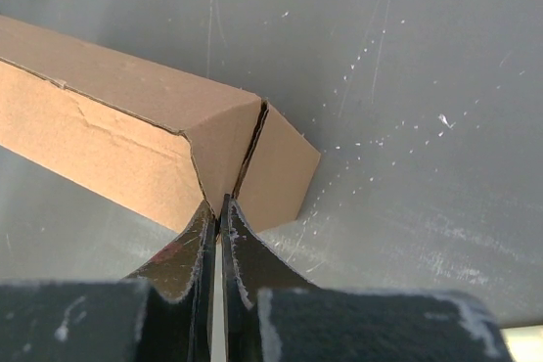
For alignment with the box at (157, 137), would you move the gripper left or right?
left
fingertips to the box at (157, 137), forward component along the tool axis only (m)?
0.024m
